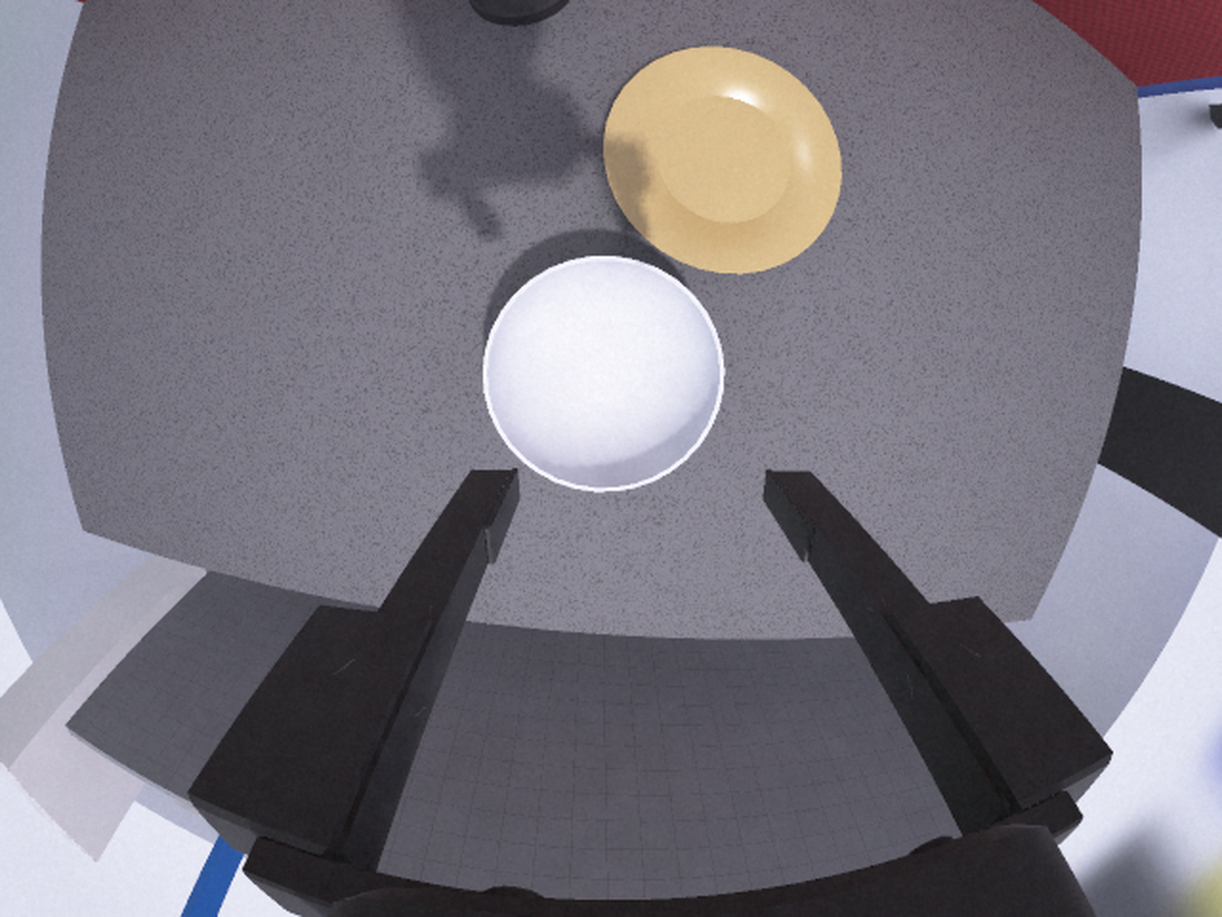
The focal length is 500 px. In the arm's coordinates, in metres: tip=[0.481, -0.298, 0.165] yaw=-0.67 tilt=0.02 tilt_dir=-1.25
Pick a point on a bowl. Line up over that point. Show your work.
Bowl: pixel (604, 373)
Spot straight below the gripper: (617, 353)
Offset right in the image: about -0.010 m
Offset up in the image: about -0.016 m
Image right, in the arm's axes = (cos(yaw), sin(yaw)) = (cos(-0.67), sin(-0.67)) = (0.784, -0.621)
Image up, in the arm's axes = (-sin(yaw), cos(yaw)) = (0.621, 0.784)
Move = offset right * image right + offset up * image up = -0.010 * (0.784, -0.621) + (-0.016) * (0.621, 0.784) = (-0.018, -0.006) m
New position = tip + move = (0.481, -0.298) + (-0.018, -0.006) = (0.463, -0.304) m
Length of the move = sqrt((-0.018)^2 + (-0.006)^2) = 0.019 m
Lined up to begin with (within 0.02 m)? 0.019 < 0.02, so yes
